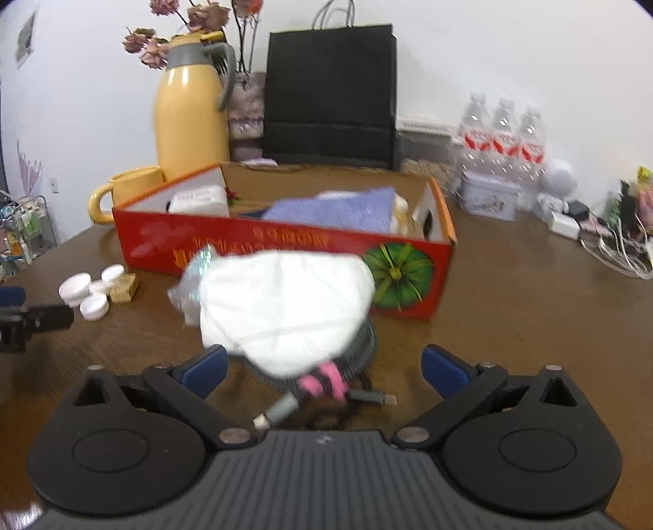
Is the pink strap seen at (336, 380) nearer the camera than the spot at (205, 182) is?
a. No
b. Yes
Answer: b
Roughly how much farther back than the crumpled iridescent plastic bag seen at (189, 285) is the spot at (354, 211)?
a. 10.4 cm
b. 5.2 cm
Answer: a
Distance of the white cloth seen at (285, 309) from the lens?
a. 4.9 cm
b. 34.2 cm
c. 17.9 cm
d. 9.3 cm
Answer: c
